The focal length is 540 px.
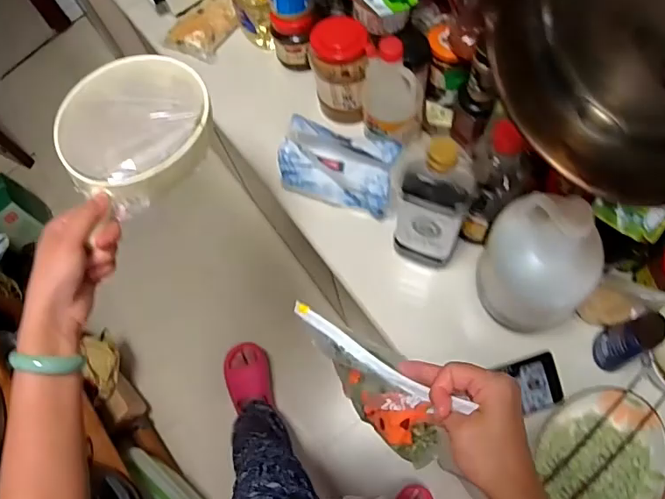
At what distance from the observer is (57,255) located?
399 mm

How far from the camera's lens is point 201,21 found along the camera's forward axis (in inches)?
36.49

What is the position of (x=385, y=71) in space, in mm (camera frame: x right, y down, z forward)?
(74, -234, 686)

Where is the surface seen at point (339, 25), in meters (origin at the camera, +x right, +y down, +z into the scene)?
(0.017, -0.318, 0.725)

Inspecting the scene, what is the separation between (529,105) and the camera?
390mm

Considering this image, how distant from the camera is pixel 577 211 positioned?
50.9cm

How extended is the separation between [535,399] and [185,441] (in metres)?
1.147

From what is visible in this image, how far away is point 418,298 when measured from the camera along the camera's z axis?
973 millimetres

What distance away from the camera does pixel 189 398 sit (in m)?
1.519

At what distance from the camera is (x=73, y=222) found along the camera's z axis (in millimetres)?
411

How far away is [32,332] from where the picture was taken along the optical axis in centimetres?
38.3

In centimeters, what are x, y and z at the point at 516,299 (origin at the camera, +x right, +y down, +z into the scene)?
(23.0, 6.1, 64.4)

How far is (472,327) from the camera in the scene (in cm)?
84.9

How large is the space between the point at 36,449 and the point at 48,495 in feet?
0.132
